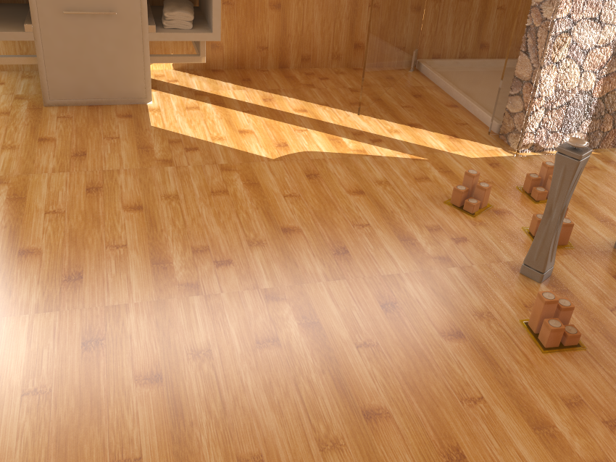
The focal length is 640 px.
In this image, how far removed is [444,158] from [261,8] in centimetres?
140

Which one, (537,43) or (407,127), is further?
(407,127)

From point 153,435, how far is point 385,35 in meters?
2.31

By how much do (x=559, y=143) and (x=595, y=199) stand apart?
424 millimetres

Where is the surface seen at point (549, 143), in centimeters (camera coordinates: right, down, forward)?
(110, -40, 290)

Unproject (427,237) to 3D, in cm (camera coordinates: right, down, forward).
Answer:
(42, 2, 225)

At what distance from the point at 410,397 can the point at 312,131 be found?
162cm

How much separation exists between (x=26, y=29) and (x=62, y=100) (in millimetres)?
342

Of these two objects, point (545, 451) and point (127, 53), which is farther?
point (127, 53)

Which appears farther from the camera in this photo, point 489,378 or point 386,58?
point 386,58

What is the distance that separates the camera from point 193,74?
3474mm

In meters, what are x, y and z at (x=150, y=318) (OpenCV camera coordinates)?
(-0.43, 0.24, 1.79)

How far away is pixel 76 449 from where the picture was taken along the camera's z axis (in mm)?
1413

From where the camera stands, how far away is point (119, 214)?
7.30ft

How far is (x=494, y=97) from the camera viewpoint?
3504 millimetres

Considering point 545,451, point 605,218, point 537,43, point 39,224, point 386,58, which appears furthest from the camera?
point 386,58

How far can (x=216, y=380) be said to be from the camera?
1610mm

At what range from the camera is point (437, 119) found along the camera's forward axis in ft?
10.5

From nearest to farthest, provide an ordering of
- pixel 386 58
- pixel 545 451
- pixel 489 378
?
pixel 545 451
pixel 489 378
pixel 386 58

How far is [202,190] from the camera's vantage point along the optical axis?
7.90 feet

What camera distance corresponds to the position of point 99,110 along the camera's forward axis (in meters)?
2.97

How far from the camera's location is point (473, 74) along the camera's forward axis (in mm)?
3814

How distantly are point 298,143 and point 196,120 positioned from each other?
50cm
